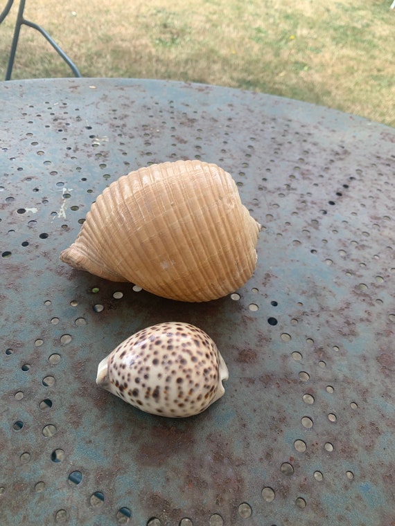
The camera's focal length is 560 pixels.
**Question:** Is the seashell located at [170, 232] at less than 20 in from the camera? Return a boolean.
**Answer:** true

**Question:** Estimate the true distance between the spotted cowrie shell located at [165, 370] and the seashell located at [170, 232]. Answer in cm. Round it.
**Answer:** About 9 cm, straight-line.

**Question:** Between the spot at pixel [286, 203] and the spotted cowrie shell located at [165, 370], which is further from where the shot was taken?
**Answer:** It's the spot at pixel [286, 203].

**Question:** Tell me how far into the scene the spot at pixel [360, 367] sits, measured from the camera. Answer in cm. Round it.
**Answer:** It's about 38 cm away.

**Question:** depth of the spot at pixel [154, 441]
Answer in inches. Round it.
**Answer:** 13 in, roughly.

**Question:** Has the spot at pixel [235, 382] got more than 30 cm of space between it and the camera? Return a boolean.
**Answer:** true

